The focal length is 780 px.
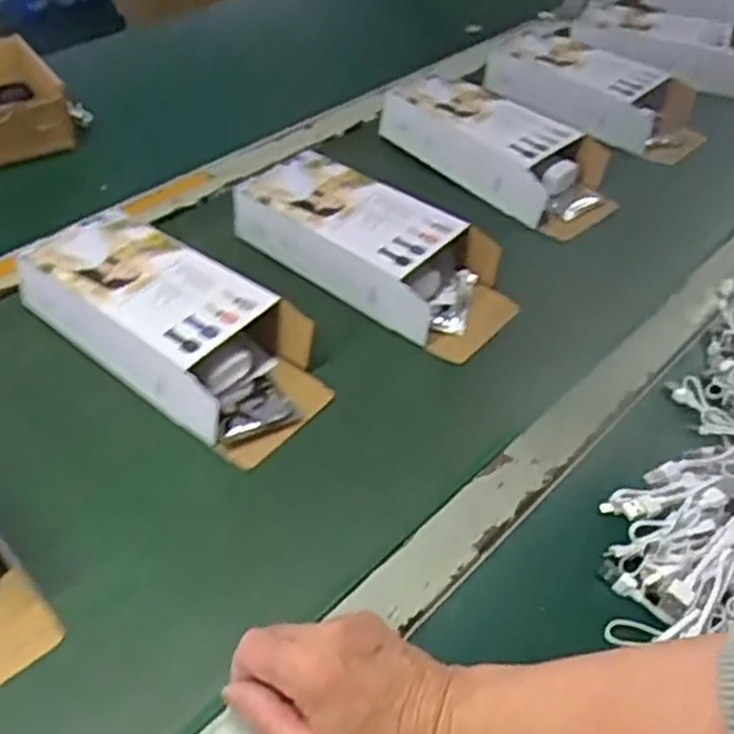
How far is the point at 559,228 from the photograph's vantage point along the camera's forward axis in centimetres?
74.5

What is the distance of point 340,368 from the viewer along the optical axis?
591mm

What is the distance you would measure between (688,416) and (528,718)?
0.295 metres

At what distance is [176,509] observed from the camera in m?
0.548

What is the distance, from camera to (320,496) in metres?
0.561

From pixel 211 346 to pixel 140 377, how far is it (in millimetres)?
62

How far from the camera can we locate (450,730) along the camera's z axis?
0.364 meters

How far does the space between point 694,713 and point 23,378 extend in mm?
508

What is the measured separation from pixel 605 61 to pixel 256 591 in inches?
27.78

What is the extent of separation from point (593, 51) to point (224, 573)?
717 mm

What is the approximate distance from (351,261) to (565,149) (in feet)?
0.875

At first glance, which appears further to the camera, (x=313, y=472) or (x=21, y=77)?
(x=21, y=77)

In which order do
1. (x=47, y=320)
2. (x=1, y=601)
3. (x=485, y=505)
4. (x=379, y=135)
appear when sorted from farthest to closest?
(x=379, y=135), (x=47, y=320), (x=485, y=505), (x=1, y=601)

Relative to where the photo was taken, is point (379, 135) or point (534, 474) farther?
point (379, 135)

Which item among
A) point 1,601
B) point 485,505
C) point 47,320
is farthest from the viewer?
point 47,320

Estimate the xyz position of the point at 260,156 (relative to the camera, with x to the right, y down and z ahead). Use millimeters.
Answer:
(-119, -235, 870)

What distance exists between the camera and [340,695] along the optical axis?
1.216 ft

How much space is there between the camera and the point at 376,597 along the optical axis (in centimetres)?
45.6

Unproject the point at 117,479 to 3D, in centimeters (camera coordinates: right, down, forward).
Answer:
(-17.6, 8.0, 54.9)

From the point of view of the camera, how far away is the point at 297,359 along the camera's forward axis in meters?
0.595

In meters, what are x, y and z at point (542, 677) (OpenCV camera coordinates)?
(0.082, 0.145, 0.363)

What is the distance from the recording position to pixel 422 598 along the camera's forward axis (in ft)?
1.524

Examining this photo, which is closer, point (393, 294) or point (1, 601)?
point (1, 601)
